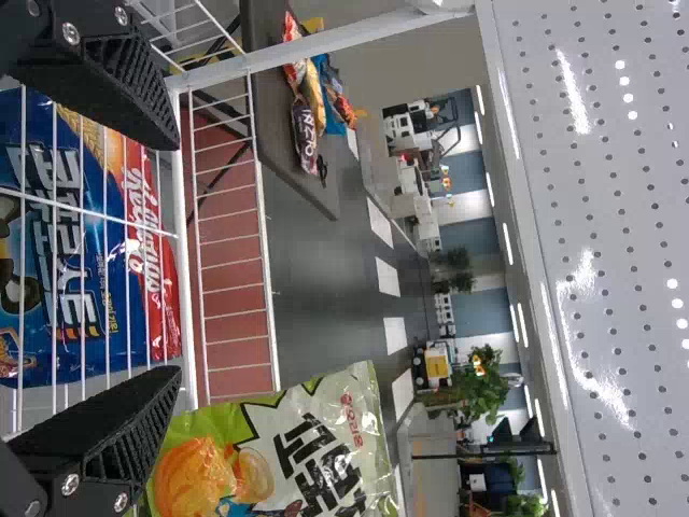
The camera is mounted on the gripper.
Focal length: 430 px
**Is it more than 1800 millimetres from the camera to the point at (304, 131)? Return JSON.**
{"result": false}

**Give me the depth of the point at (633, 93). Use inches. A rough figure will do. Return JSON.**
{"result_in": 14}

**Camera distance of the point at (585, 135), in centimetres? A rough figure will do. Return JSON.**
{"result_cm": 36}

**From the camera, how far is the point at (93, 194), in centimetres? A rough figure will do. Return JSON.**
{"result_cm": 39}

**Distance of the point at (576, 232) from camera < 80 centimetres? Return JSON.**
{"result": true}

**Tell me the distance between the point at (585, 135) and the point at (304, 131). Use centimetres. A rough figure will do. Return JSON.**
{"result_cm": 112}

